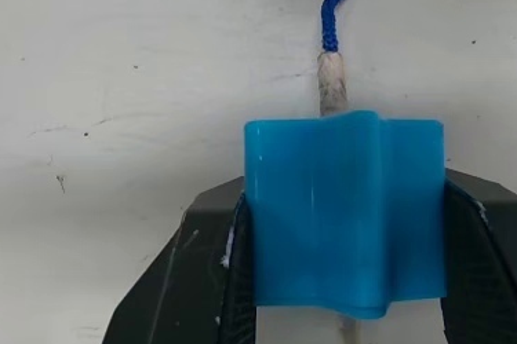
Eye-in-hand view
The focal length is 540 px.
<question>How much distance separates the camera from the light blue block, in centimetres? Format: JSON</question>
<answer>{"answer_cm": 8}</answer>
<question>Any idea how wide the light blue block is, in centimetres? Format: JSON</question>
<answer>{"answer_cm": 3}</answer>
